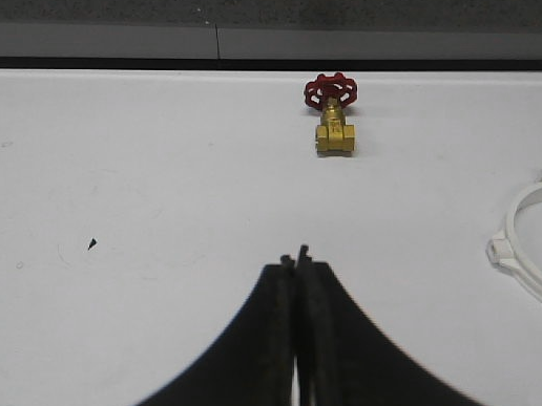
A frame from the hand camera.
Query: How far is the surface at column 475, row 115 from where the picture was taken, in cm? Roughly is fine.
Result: It's about 51 cm away.
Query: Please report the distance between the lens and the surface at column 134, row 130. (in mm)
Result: It's 495 mm away.
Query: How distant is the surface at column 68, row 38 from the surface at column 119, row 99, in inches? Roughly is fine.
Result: roughly 3 in
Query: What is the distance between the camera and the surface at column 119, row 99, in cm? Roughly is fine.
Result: I'd estimate 53 cm.
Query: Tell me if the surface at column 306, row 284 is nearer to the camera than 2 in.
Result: Nope.
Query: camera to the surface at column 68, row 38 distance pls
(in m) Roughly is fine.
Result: About 0.54 m from the camera.
